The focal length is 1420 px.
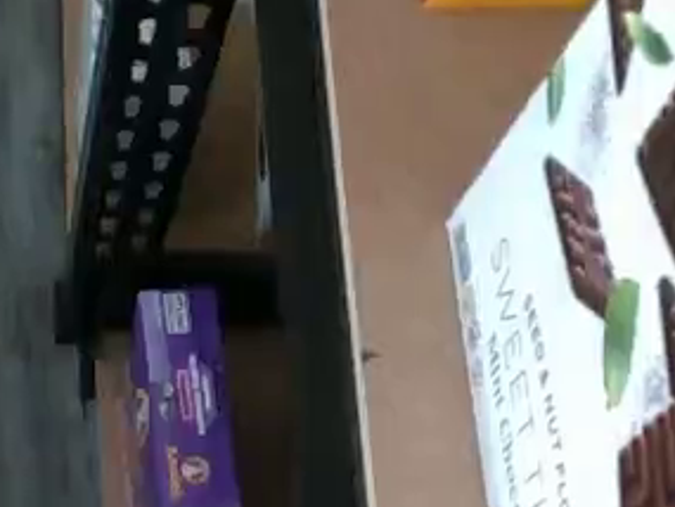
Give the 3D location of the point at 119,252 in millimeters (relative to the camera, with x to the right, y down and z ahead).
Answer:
(-143, -1, 935)

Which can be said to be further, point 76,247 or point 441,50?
point 76,247

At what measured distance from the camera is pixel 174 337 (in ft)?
2.711

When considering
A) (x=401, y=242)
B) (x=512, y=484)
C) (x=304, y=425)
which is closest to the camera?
(x=512, y=484)

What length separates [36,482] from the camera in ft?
3.431

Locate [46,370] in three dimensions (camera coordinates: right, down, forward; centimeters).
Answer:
(-22.5, 9.0, 108.7)

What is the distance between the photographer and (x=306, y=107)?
1.368 ft

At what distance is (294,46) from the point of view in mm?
434

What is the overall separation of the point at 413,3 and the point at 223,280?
601 millimetres

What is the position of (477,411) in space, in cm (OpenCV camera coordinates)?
(3.4, 3.9, 35.4)

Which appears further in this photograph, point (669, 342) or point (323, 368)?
point (323, 368)

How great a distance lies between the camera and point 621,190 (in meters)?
0.279

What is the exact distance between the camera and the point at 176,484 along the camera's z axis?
0.788 metres

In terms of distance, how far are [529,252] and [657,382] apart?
6.7cm

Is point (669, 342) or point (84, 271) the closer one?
point (669, 342)

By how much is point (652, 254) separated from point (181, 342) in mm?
582

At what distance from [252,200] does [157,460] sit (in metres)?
0.304

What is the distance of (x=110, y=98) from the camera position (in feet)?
2.597

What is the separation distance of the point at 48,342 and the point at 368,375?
778 mm

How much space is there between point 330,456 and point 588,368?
0.108 m

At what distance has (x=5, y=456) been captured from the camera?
1049 mm

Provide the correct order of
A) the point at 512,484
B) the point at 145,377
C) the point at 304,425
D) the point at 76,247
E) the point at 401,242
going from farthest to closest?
the point at 76,247
the point at 145,377
the point at 304,425
the point at 401,242
the point at 512,484

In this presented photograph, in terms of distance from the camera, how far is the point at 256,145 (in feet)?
3.564
